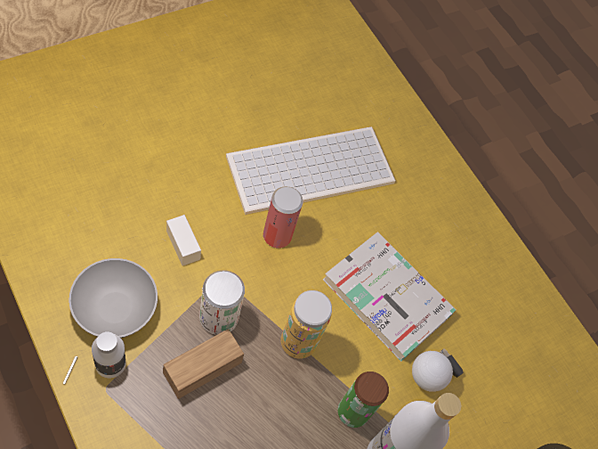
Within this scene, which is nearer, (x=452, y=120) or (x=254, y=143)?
(x=254, y=143)

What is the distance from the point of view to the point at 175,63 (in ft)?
5.141

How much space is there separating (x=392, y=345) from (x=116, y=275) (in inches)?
19.00

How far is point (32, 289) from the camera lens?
129.2cm

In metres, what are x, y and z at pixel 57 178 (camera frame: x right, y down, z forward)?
(-0.436, -0.083, 1.400)

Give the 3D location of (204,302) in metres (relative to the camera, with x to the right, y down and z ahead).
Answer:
(-0.149, 0.122, 1.222)

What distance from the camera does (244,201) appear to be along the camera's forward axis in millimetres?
1421

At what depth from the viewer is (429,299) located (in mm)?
1370

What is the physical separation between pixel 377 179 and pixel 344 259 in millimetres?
196

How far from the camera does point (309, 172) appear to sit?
147.4cm

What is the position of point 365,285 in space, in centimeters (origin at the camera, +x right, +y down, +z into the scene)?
(11.6, 10.7, 136.4)

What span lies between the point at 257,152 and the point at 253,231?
0.527ft

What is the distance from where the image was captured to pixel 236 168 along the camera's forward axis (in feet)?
4.764

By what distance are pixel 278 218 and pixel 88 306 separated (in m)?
0.345

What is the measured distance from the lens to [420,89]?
243.4 cm

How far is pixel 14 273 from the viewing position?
1.301 meters

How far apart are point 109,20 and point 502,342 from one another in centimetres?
98.1

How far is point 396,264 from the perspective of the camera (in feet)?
4.574

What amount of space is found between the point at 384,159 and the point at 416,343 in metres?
0.382
